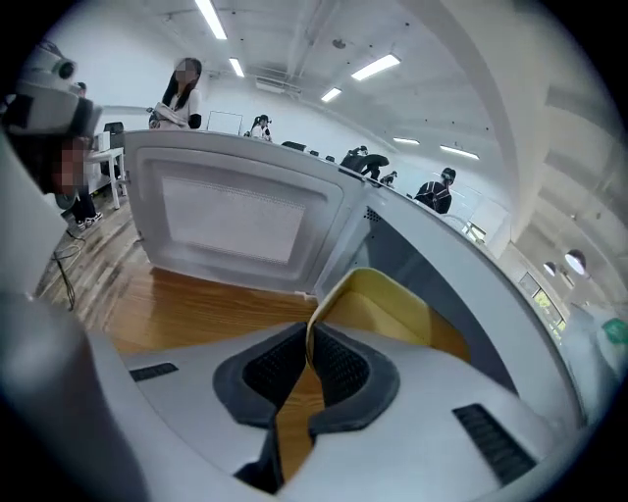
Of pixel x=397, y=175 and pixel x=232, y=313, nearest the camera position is pixel x=232, y=313.
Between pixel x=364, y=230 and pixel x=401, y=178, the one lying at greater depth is pixel x=401, y=178.
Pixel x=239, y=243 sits 8.8 inches from the camera.
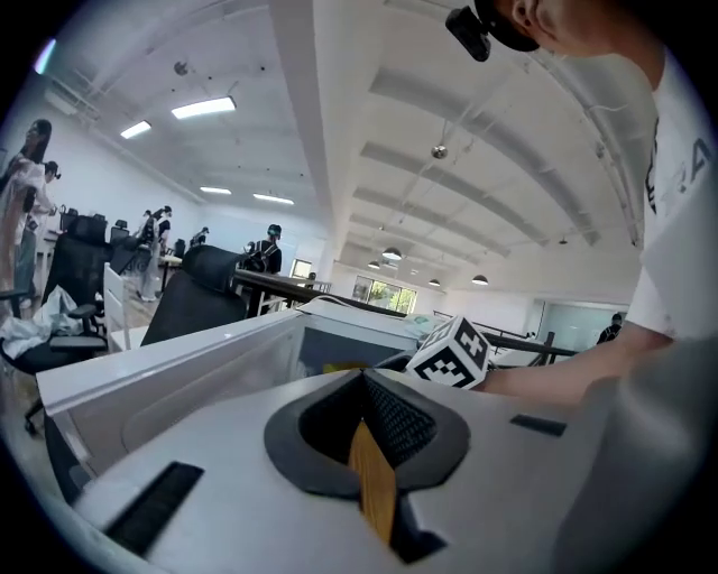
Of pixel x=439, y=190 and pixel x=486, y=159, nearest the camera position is pixel x=486, y=159.
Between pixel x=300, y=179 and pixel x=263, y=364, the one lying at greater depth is pixel x=300, y=179.
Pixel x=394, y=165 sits 115.2 inches from the camera.
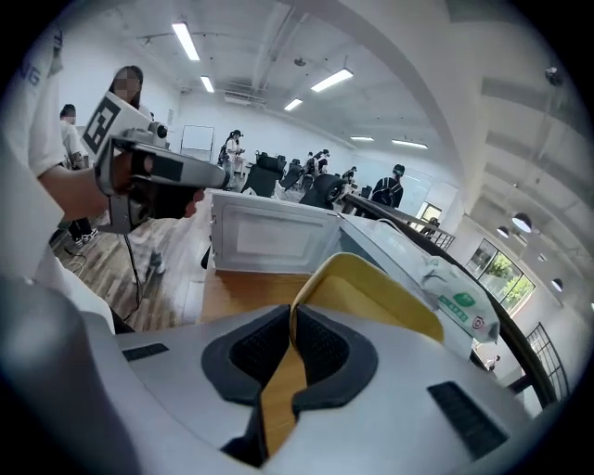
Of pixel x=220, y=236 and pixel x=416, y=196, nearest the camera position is pixel x=220, y=236.
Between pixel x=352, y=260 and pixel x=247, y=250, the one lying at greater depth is pixel x=247, y=250.
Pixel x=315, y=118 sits 183.2 inches from the camera.
